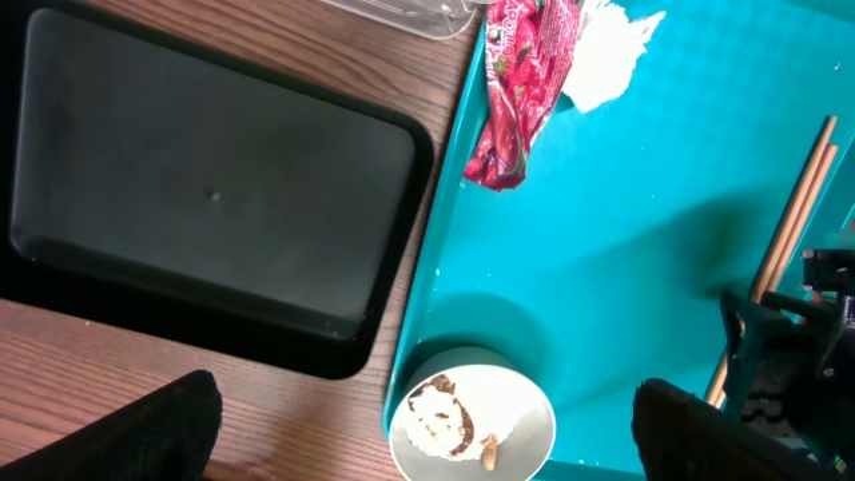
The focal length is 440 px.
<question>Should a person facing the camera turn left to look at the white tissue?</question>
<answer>yes</answer>
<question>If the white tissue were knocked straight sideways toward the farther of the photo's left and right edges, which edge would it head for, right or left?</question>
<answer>left</answer>
